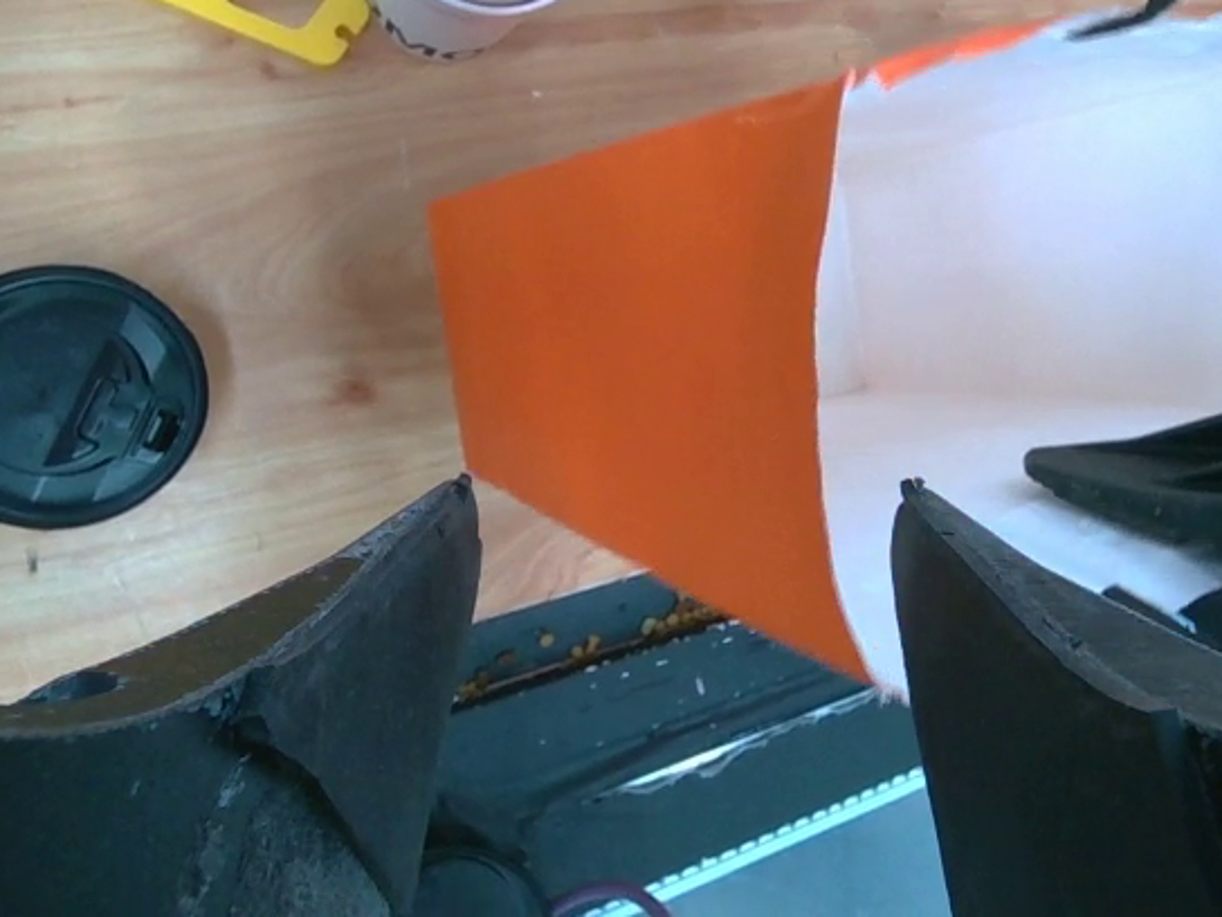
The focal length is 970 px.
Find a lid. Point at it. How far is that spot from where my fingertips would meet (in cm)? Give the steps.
Where the fingertips would meet: at (684, 503), depth: about 14.9 cm
Lid: at (57, 369), depth: about 34.4 cm
Forward = object depth - fingertip depth = 34.4 - 14.9 = 19.5 cm
Right of the fingertips: about -22.6 cm
Down from the fingertips: about -2.4 cm
Total distance = sqrt(forward^2 + right^2 + down^2) = sqrt(19.5^2 + (-22.6)^2 + (-2.4)^2) = 29.9 cm
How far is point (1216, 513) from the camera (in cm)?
21.5
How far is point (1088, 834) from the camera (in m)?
0.077
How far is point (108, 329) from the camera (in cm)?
35.1
